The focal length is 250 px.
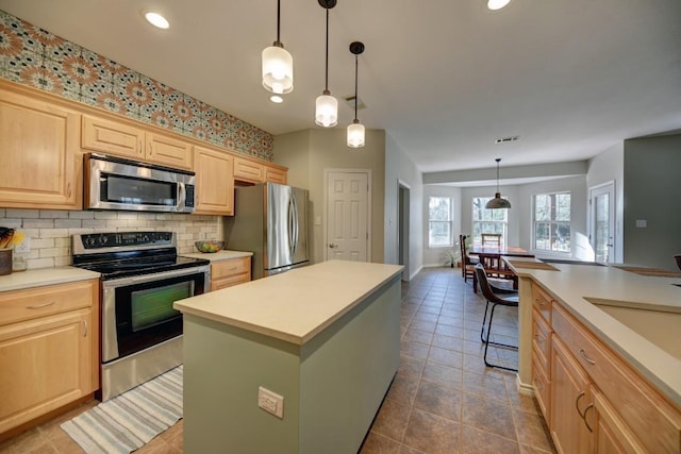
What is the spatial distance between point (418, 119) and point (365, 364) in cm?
310

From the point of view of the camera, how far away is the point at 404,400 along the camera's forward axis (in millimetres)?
1823

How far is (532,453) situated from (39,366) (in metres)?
2.94

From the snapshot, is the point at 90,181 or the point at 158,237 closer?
the point at 90,181

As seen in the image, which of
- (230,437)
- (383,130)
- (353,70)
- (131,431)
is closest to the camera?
(230,437)

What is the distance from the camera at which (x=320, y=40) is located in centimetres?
193

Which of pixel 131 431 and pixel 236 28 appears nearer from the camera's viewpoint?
pixel 131 431

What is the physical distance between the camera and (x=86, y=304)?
1686 millimetres

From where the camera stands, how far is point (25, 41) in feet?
5.91

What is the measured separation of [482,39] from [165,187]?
2.96 m

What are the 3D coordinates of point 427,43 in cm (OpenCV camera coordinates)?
(68, -143, 195)

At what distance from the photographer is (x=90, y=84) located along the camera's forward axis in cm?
212

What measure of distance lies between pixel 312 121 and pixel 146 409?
3.34m

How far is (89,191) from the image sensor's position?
1.87 m

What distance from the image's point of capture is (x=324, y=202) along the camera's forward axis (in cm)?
371

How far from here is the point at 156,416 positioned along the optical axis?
1654 millimetres

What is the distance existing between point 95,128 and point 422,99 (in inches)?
120

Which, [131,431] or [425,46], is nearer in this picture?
[131,431]

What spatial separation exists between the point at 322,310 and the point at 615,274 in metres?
2.20

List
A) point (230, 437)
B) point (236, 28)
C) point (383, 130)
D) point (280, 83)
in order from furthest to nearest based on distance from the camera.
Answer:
point (383, 130) → point (236, 28) → point (280, 83) → point (230, 437)

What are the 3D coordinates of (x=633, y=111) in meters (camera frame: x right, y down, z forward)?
(3.54, -1.40, 3.02)

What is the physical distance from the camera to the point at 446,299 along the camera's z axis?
13.6 feet

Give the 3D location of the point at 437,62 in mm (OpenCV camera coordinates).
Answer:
(849, -1439, 2182)
